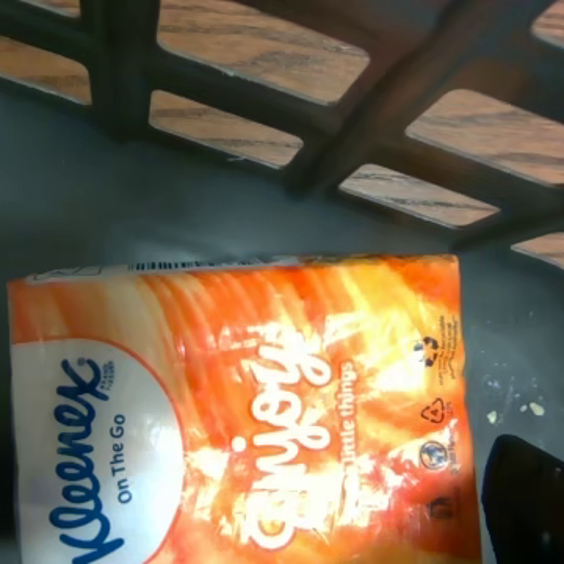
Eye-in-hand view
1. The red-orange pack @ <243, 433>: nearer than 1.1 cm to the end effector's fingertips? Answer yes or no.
no
